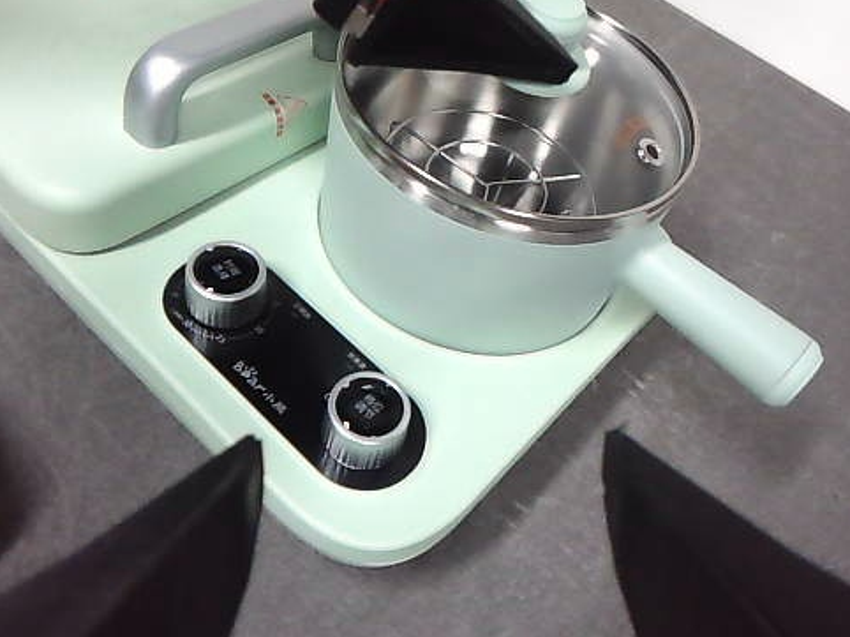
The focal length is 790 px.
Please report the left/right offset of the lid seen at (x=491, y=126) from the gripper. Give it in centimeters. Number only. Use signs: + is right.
+2.8
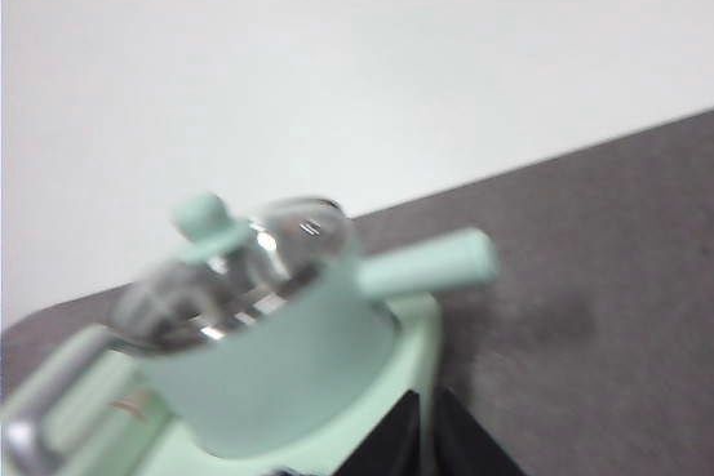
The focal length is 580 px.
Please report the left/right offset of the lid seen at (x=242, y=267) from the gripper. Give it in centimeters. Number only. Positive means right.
-11.3
